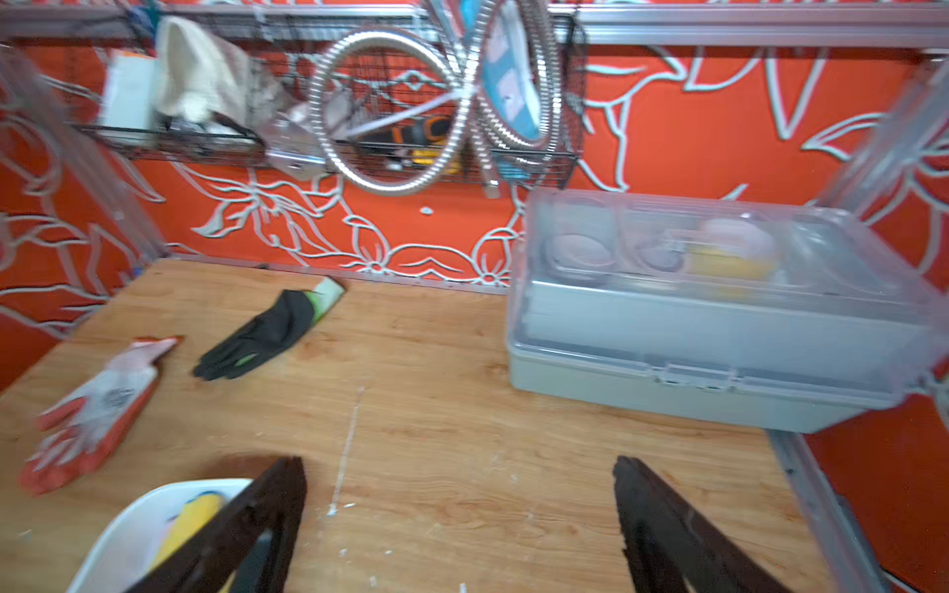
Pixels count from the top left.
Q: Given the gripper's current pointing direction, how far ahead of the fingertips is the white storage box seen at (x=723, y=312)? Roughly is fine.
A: About 24 cm
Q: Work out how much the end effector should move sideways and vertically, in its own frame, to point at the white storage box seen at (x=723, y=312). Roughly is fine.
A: Right 26 cm, down 8 cm
